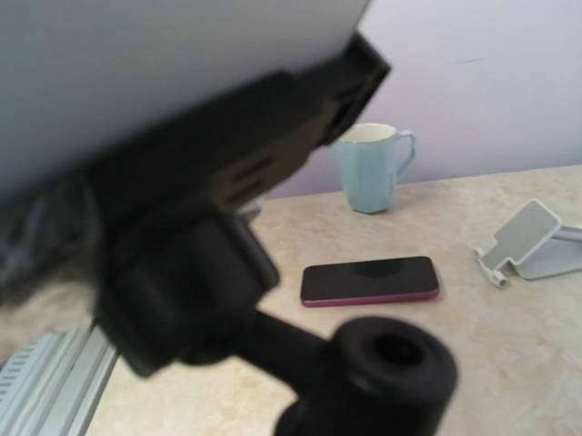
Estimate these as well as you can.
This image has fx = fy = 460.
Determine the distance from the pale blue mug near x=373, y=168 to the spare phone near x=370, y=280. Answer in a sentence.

I'd say 17.2 centimeters.

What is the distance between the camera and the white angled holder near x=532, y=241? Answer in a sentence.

It's 44.9 centimeters away.

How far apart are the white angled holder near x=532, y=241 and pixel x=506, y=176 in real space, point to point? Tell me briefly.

Straight line: 27.6 centimeters.

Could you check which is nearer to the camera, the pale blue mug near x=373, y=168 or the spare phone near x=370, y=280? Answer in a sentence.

The spare phone is closest.

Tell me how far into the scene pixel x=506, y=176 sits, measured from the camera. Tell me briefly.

Roughly 69.3 centimeters from the viewpoint.

